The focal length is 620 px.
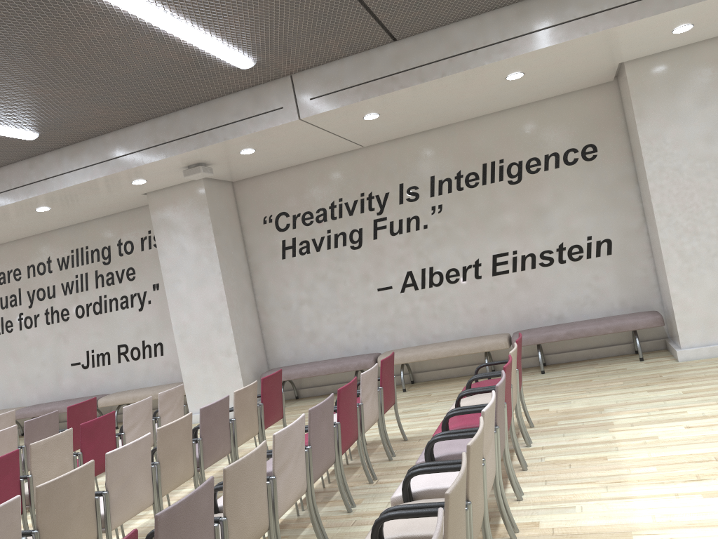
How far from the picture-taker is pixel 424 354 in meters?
8.42

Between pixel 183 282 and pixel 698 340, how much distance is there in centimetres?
685

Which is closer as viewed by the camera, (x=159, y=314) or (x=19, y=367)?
(x=159, y=314)

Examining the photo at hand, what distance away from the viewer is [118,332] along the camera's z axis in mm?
10670

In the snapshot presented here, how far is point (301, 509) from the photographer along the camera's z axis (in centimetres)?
482

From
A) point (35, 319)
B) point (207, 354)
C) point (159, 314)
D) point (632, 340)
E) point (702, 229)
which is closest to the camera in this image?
point (702, 229)

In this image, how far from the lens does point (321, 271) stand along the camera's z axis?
31.0 feet

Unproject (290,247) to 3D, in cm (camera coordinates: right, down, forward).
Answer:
(-105, -35, 957)

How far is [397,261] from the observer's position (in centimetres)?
905

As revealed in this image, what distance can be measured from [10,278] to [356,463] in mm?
8644

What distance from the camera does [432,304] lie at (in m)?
8.92

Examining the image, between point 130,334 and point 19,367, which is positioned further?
point 19,367

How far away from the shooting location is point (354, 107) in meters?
6.79

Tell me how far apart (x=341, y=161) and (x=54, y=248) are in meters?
5.57

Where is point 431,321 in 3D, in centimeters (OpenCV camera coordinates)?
(104, 73, 895)

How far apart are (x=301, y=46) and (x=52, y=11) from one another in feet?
7.62

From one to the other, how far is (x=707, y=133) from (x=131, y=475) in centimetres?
676

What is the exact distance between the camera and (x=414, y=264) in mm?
8980

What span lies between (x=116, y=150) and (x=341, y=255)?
11.2ft

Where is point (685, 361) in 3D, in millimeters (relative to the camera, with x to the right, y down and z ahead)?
(3723, 1045, 7092)

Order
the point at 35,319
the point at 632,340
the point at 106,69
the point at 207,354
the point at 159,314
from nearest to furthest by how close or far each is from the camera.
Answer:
1. the point at 106,69
2. the point at 632,340
3. the point at 207,354
4. the point at 159,314
5. the point at 35,319

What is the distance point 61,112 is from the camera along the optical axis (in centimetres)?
661

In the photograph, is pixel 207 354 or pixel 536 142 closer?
pixel 536 142
